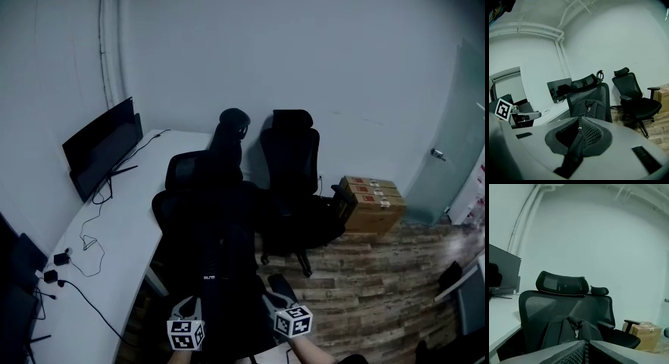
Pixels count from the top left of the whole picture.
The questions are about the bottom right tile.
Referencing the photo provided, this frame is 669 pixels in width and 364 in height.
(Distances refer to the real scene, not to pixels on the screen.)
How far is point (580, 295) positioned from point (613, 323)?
104.9 centimetres

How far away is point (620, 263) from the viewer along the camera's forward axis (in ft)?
5.546

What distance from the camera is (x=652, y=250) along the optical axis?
1814mm

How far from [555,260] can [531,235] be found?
64.2cm

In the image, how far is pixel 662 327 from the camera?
1504 mm

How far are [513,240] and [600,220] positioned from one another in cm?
158.3

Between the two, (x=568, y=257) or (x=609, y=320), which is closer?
(x=609, y=320)

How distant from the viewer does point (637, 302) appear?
163.1cm

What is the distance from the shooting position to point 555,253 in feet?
5.103

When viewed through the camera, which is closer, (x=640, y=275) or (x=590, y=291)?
(x=590, y=291)

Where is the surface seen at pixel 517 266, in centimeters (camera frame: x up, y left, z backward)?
(12.1, 75.8, -103.0)

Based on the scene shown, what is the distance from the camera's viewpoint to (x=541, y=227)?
1.569m

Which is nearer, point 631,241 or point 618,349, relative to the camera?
point 618,349

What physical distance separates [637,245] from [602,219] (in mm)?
911

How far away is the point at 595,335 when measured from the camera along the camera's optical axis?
397 millimetres

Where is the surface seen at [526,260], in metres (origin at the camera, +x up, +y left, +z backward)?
(0.252, 0.875, -1.457)

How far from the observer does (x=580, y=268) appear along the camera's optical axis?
159.1cm

